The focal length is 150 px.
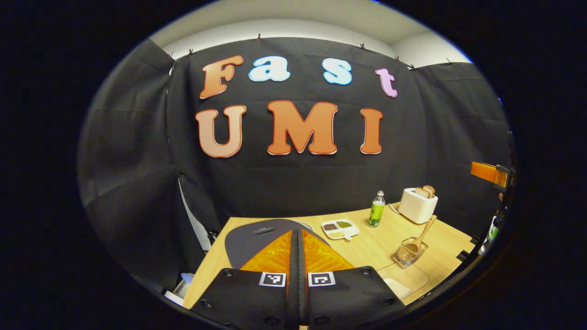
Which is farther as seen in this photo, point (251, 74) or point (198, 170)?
point (198, 170)

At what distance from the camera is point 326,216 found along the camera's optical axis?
760 mm

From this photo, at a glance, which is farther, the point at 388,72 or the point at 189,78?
the point at 388,72

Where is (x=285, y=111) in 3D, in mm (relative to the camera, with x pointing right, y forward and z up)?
(-37, 686, 320)

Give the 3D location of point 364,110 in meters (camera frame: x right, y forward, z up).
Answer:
(0.412, 0.714, 0.376)

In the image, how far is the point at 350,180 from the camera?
800mm

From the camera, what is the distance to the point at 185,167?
751mm

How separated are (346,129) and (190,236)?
1279 millimetres

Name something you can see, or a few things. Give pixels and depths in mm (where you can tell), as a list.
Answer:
- closed dark rice cooker lid [257,236]
- wooden spoon [424,228]
- green bottle [377,209]: 561 mm
- wire chopstick holder [409,254]

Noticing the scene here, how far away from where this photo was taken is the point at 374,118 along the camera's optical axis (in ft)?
2.39

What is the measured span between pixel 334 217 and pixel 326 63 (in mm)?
1020

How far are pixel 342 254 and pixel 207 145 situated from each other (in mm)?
889

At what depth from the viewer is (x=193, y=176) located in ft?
2.59

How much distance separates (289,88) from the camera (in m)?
0.67

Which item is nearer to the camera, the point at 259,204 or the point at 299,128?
the point at 299,128

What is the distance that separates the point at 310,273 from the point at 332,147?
0.73 m

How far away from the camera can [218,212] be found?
893 mm

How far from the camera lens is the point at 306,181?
780 millimetres
